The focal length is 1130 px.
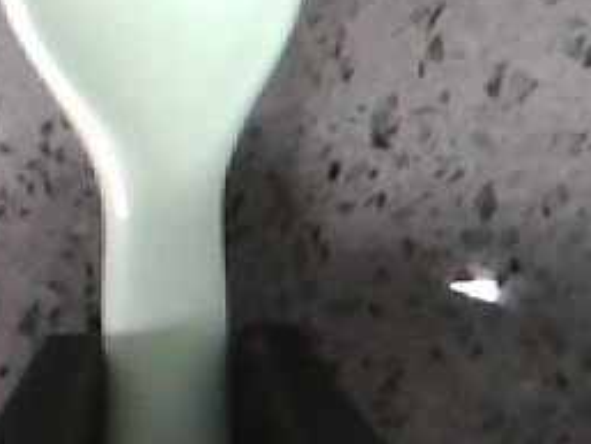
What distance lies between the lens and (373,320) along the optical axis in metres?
0.137

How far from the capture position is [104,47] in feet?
0.387

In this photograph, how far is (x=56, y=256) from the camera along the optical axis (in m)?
0.133

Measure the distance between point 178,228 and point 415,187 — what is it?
3.0 centimetres

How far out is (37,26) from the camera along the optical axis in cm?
11.9

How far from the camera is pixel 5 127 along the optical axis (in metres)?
0.131

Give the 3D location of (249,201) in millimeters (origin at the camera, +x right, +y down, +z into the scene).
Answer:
(-5, -2, 134)

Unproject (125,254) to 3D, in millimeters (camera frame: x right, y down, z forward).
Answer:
(-18, 4, 122)

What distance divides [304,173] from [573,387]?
0.040m

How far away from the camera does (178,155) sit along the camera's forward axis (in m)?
0.122

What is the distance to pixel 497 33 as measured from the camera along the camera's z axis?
134 millimetres

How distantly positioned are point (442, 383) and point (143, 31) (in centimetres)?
5.4

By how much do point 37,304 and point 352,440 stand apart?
0.051 m

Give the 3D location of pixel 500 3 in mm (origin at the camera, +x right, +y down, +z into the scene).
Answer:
(23, -25, 133)

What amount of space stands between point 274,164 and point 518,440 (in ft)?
0.140

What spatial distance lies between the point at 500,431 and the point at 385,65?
4.4 cm

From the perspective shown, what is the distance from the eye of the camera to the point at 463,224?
137 millimetres

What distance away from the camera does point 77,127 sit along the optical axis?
4.89 inches
